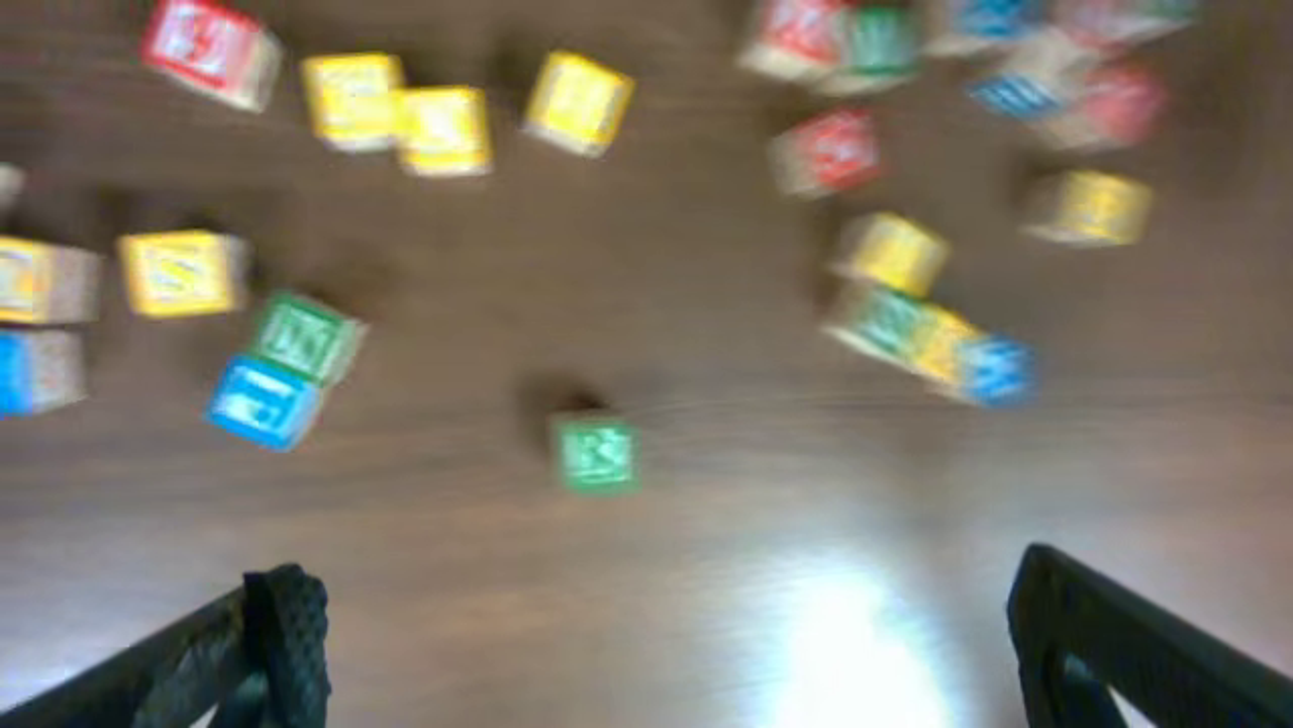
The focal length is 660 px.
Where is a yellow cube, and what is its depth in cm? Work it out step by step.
Location: (441, 112)
Edges: (445, 87), (445, 174)
Apparent span = 174 − 87 = 87 px
Actual span ≈ 3.5 cm
Distance = focal length × actual span ÷ apparent span = 660 × 3.5 ÷ 87 = 26.6 cm
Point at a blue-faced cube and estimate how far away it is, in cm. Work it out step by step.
Location: (267, 401)
Edges: (249, 440), (281, 368)
Apparent span = √((281 − 249)² + (440 − 368)²) = 79 px
Actual span ≈ 3.3 cm
Distance = focal length × actual span ÷ apparent span = 660 × 3.3 ÷ 79 = 27.6 cm
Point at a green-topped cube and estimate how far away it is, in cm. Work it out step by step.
Location: (308, 336)
Edges: (292, 370), (323, 304)
Apparent span = √((323 − 292)² + (370 − 304)²) = 73 px
Actual span ≈ 3.0 cm
Distance = focal length × actual span ÷ apparent span = 660 × 3.0 ÷ 73 = 27.1 cm
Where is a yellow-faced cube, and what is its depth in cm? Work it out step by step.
Location: (580, 94)
Edges: (560, 146), (595, 64)
Apparent span = √((595 − 560)² + (146 − 64)²) = 89 px
Actual span ≈ 3.8 cm
Distance = focal length × actual span ÷ apparent span = 660 × 3.8 ÷ 89 = 28.2 cm
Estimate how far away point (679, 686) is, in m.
0.360
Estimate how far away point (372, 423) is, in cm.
30.8
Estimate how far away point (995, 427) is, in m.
0.384
